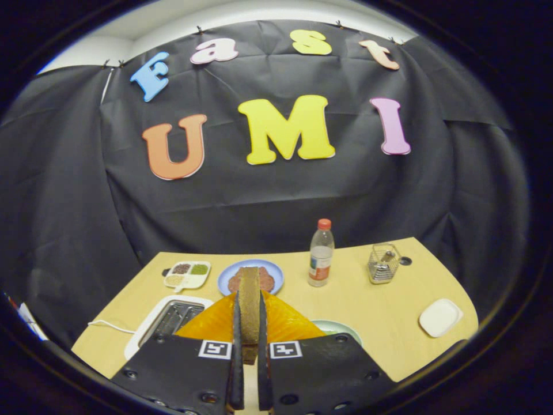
Operator: What's the depth to the bottle near (x=321, y=253)? Use a full sentence.
Robot: In this image, the depth of the bottle near (x=321, y=253) is roughly 455 mm.
Operator: Tell me how far into the scene the blue plate near (x=271, y=271) sits, measured from the camera. Use a full sentence.
Robot: Relative to the camera, the blue plate near (x=271, y=271) sits at a depth of 571 mm.
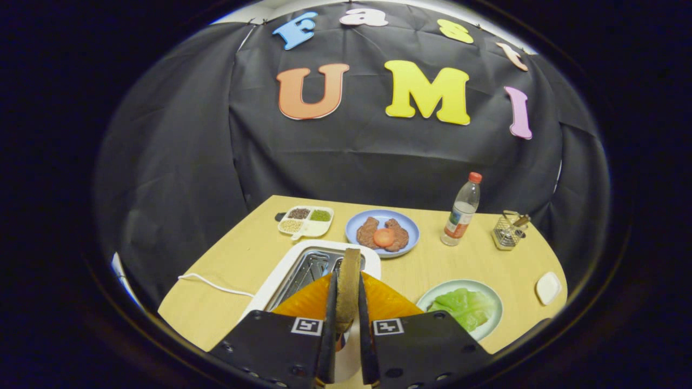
Operator: What's the depth to the red tomato slice near (x=384, y=236)? Use a full sentence.
Robot: In this image, the depth of the red tomato slice near (x=384, y=236) is roughly 437 mm.
Operator: Tell me how far into the scene the blue plate near (x=411, y=229) sits, measured from the camera. Use a full sentence.
Robot: Relative to the camera, the blue plate near (x=411, y=229) sits at a depth of 479 mm.
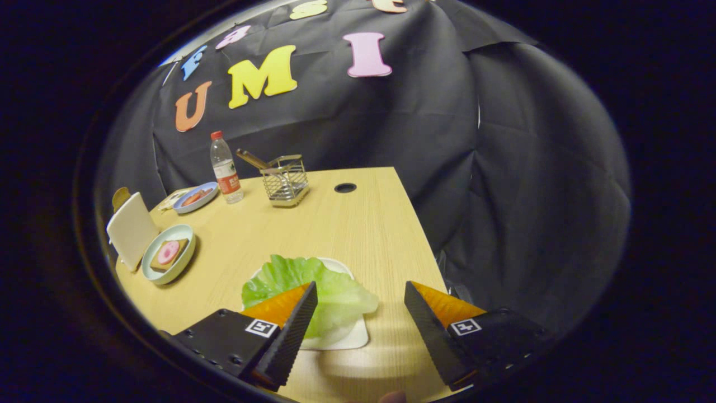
Operator: What's the depth to the wooden table near (x=347, y=229)? Use a full sentence.
Robot: In this image, the depth of the wooden table near (x=347, y=229) is roughly 304 mm.
Operator: Tell me how far into the scene the white square tray near (x=347, y=338) sits, measured from the camera. Use a full sentence.
Robot: Relative to the camera, the white square tray near (x=347, y=338) sits at a depth of 125 mm.
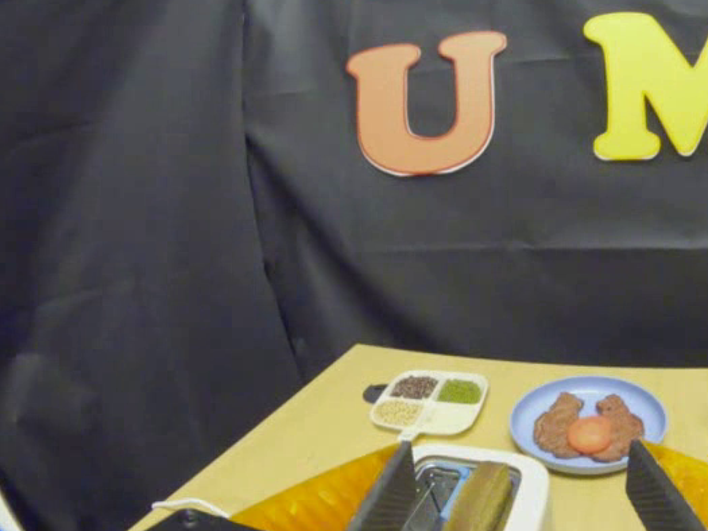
Operator: What's the depth to the blue plate near (x=590, y=423)? Use a full sentence.
Robot: In this image, the depth of the blue plate near (x=590, y=423) is roughly 448 mm.
Operator: Tell me how far into the scene the surface at (x=161, y=336) sits, measured from the camera. Use a full sentence.
Robot: Relative to the camera, the surface at (x=161, y=336) sits at a depth of 814 mm.
